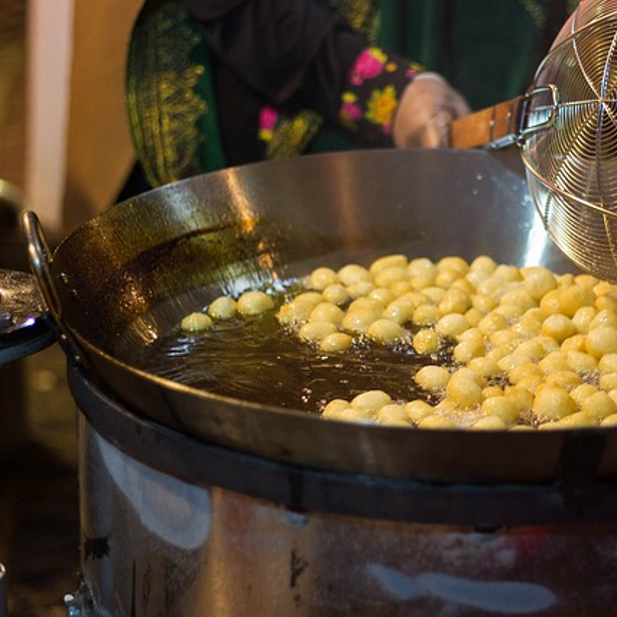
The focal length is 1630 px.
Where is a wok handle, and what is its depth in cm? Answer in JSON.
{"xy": [48, 285], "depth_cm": 116.3}
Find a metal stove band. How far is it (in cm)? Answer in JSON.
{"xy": [450, 499], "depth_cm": 104.6}
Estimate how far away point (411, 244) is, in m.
1.58
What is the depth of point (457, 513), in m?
1.05
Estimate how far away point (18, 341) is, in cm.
121.1
